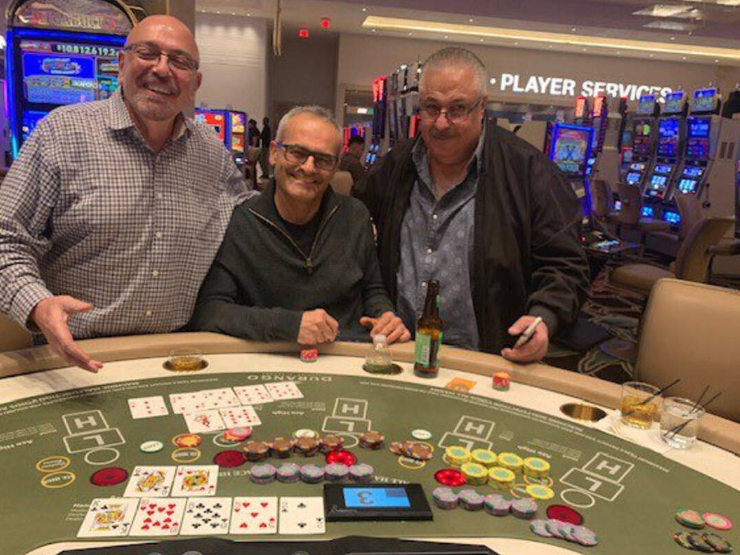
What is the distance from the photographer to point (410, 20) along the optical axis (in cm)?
1236

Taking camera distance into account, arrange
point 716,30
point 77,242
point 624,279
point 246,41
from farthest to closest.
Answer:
1. point 246,41
2. point 716,30
3. point 624,279
4. point 77,242

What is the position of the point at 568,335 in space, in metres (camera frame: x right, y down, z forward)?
(1.60, 0.47, 5.27)

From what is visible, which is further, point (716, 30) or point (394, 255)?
point (716, 30)

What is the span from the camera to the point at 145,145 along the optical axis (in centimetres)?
195

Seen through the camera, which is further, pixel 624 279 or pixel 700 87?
pixel 700 87

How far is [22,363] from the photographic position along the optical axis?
168 centimetres

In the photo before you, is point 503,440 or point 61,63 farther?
point 61,63

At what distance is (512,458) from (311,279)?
983 mm

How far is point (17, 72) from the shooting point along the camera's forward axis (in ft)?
12.6

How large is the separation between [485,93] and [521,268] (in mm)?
622

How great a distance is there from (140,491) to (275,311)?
785 millimetres

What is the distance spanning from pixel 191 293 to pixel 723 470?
1504 millimetres

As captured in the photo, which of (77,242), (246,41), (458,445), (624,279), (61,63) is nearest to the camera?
(458,445)

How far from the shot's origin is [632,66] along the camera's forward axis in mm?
14452

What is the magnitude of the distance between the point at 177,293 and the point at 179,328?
127 millimetres

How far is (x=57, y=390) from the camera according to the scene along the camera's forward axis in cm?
159

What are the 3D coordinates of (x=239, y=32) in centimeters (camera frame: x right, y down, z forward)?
(-267, -500, 1345)

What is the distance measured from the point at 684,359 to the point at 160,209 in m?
1.68

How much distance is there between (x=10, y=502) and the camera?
1.13 m

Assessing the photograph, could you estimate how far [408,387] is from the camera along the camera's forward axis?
171 cm

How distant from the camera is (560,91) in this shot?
14.5 metres

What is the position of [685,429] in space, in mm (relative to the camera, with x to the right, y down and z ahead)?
(714, 345, 1480)
